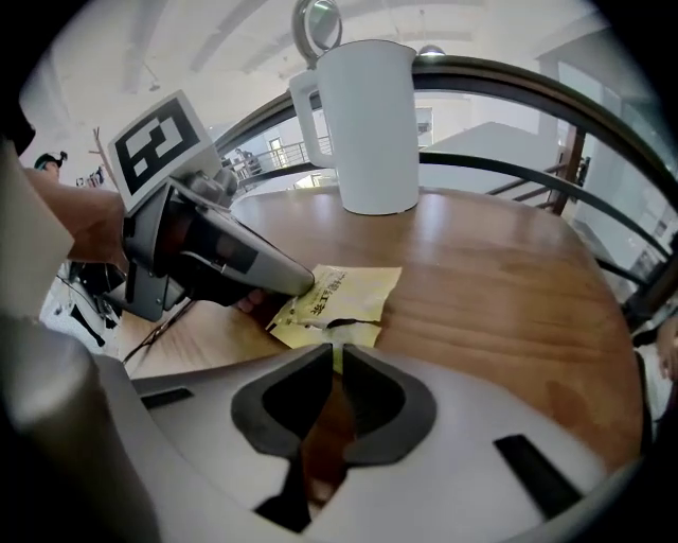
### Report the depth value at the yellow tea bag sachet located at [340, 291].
about 14.1 centimeters

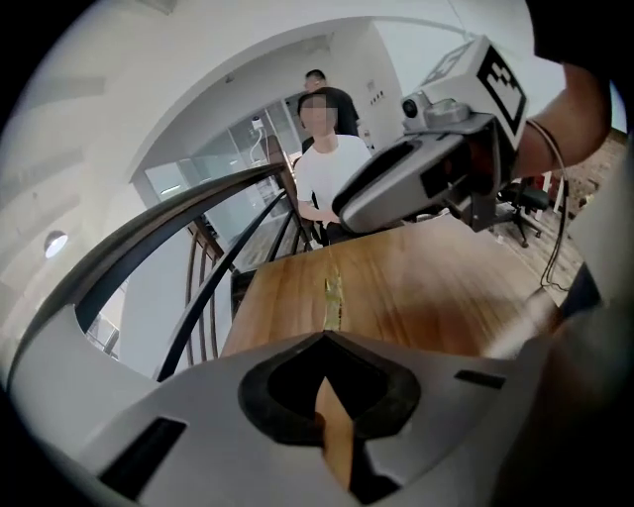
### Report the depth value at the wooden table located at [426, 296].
about 19.7 centimeters

